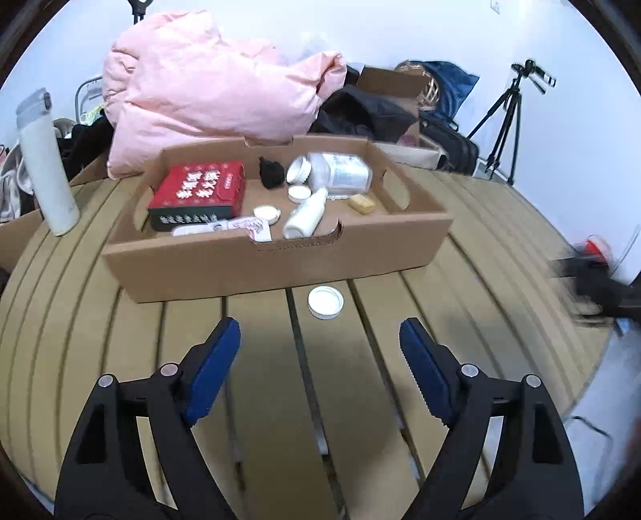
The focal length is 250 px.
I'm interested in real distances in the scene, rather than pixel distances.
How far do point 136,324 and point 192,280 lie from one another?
72mm

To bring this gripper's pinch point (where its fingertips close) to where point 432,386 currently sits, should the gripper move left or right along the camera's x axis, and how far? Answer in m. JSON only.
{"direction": "right", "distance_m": 0.041}

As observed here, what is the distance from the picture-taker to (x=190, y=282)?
0.178m

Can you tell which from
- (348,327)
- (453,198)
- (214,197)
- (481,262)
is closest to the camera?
(348,327)

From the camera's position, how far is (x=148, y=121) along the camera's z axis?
0.910 feet

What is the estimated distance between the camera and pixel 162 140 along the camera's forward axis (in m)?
0.302

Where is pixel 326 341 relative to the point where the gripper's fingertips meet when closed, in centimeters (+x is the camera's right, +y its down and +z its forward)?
(0.7, 3.3, 5.5)

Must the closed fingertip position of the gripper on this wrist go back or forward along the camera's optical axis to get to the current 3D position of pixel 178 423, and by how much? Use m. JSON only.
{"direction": "back", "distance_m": 0.083}

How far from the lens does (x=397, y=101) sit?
1.807 ft

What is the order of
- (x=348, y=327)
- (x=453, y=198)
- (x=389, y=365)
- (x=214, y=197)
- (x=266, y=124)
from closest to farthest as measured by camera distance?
(x=389, y=365)
(x=348, y=327)
(x=214, y=197)
(x=266, y=124)
(x=453, y=198)

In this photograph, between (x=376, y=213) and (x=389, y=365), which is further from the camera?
(x=376, y=213)

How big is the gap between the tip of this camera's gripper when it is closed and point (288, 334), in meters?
0.067

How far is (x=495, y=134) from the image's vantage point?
3.373ft

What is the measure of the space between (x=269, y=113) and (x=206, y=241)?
0.950 ft

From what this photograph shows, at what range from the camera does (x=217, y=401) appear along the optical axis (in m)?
0.139

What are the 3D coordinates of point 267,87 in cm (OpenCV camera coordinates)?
(-8.1, -26.5, 32.0)

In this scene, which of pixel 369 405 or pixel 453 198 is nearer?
pixel 369 405

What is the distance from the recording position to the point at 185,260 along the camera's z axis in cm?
16.0

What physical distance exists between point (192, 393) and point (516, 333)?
30.3 centimetres

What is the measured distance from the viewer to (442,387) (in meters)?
0.066

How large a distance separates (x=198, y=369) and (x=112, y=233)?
0.163 m

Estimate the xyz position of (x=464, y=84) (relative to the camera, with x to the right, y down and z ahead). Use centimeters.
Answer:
(57.8, -67.4, 67.2)

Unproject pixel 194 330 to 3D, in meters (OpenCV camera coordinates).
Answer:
(-0.100, 0.061, 0.175)

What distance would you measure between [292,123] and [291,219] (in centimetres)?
23.4

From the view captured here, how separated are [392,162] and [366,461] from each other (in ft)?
1.053

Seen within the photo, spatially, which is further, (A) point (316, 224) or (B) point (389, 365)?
(A) point (316, 224)

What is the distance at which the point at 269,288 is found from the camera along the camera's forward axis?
208 mm
